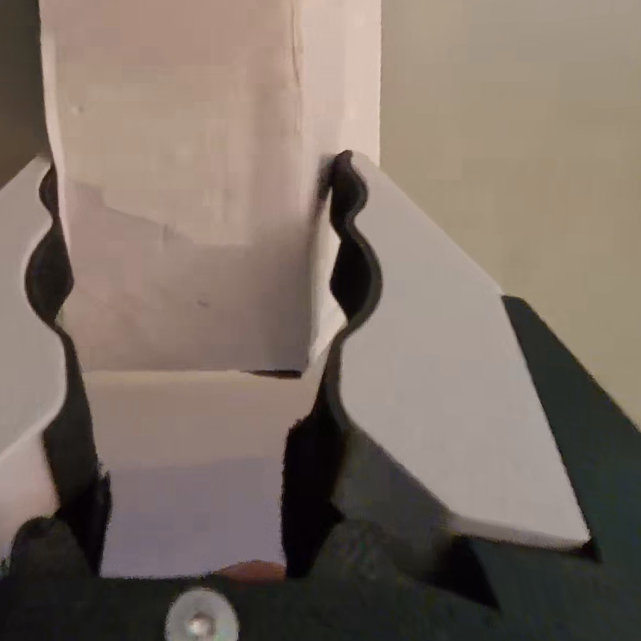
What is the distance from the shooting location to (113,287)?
12.1 cm

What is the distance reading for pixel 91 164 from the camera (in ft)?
0.367

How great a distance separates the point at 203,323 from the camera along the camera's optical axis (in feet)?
0.414

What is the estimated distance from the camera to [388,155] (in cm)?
25.7

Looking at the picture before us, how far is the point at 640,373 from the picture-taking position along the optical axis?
1.200 ft

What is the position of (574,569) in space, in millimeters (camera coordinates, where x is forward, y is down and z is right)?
(69, 23, 23)

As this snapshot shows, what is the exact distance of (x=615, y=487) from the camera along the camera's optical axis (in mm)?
77

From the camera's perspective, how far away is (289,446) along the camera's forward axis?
273 millimetres

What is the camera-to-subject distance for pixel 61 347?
7.8cm

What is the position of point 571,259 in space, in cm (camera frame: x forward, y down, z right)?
(32.1, -3.3, 11.6)

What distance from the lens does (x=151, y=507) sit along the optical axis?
0.822 feet
